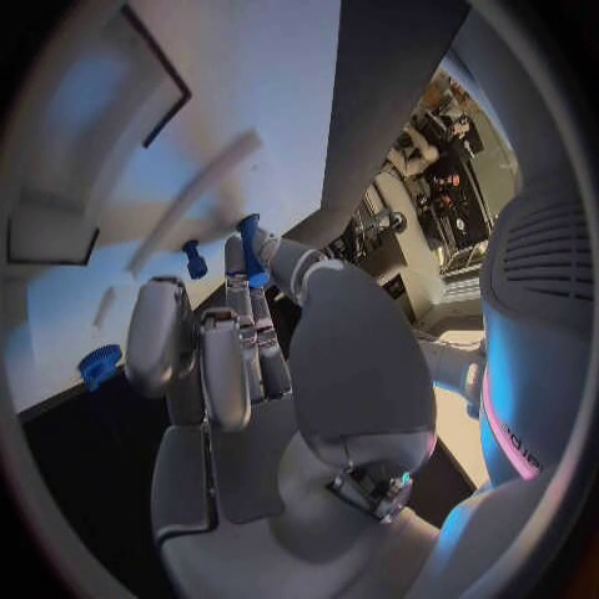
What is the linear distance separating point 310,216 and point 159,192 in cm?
20.7

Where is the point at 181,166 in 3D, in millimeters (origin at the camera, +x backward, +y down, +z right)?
(-57, -47, -51)

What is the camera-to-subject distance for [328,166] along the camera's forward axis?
0.469 ft

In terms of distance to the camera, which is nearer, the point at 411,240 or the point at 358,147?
the point at 358,147

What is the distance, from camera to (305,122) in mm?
81

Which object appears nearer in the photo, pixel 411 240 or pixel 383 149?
pixel 383 149

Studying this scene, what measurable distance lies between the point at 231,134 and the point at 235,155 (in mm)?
12

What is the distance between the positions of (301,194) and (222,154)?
106mm

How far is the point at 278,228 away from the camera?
0.658 feet

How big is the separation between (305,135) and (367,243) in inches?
58.85

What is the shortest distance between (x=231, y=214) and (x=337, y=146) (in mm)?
100

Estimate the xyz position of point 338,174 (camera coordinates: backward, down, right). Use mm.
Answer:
(-169, -113, 49)

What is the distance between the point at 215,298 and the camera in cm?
29.9

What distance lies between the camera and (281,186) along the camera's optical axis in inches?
5.02

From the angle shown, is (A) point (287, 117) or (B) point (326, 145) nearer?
(A) point (287, 117)

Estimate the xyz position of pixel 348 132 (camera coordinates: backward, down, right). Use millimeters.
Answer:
(-110, -109, 44)

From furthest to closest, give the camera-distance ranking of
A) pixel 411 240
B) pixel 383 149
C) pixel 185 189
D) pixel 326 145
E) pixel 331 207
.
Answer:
pixel 411 240
pixel 331 207
pixel 383 149
pixel 326 145
pixel 185 189

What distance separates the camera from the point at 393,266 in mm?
1332

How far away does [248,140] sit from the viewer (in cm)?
7.1

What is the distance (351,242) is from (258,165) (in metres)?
0.621

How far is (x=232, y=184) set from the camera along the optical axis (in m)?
0.089

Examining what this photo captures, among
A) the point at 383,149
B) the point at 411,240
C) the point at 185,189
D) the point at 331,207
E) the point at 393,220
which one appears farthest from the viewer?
the point at 411,240

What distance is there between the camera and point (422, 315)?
2679mm
